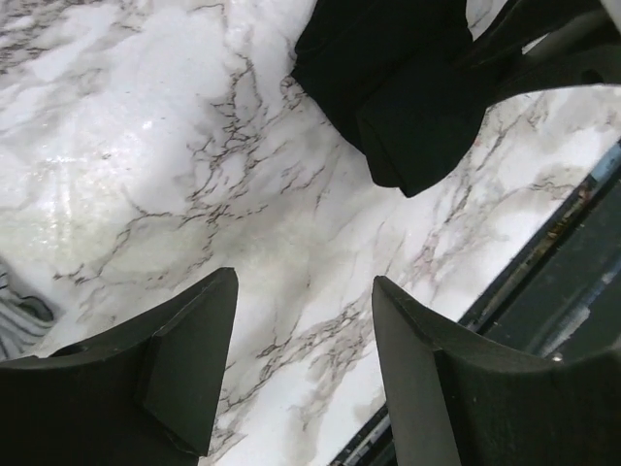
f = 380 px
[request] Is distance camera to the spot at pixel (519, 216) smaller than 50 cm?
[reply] yep
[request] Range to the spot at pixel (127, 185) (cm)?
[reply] Roughly 19.2 cm from the viewpoint.
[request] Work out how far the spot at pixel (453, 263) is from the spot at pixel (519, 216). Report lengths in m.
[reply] That's roughly 0.062 m.
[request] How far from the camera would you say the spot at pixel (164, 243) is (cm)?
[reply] That's 20.4 cm.
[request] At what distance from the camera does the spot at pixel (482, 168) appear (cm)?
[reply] 25.4 cm or so.
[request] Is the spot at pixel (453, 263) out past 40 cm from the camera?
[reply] nope
